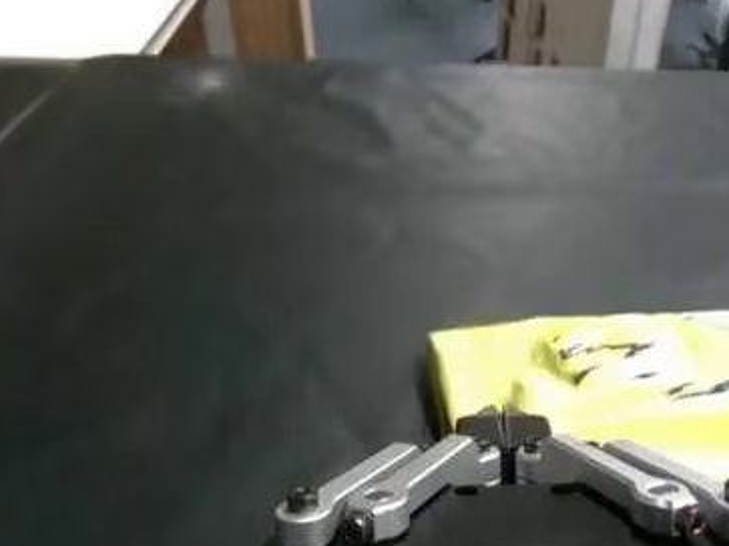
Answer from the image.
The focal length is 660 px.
(1) Which has the lower depth value, pixel [189, 408] or pixel [414, 241]?
Solution: pixel [189, 408]
(2) How much distance lies between pixel [719, 51] and pixel [167, 193], point to point (metres)? Digits only.
Solution: 2.588
(3) What's the length of the vector from pixel [549, 225] to pixel [581, 406] (metres)? Digits only.
Solution: 0.152
(4) What's the range from the camera to pixel [581, 406] (metres)? Digits only.
Solution: 0.264
(5) In this image, which is closer: pixel [647, 416] or pixel [719, 51]?
Solution: pixel [647, 416]
(6) Now find how far pixel [414, 241] is from pixel [647, 416]. I need it in metres. Digits only.
Solution: 0.172
(7) what is distance of pixel [167, 193] to the camera
I need it in metres. Digits only.
Solution: 0.424
